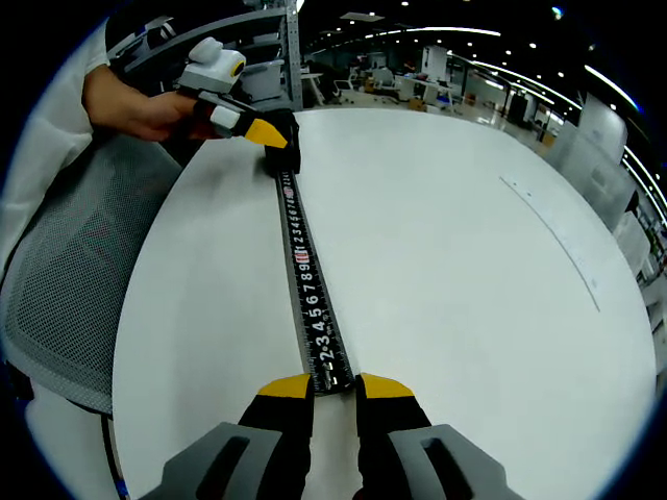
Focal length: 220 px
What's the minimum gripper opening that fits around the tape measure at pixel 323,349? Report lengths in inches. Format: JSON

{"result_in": 1.0}

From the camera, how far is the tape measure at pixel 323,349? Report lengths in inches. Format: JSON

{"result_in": 4.8}

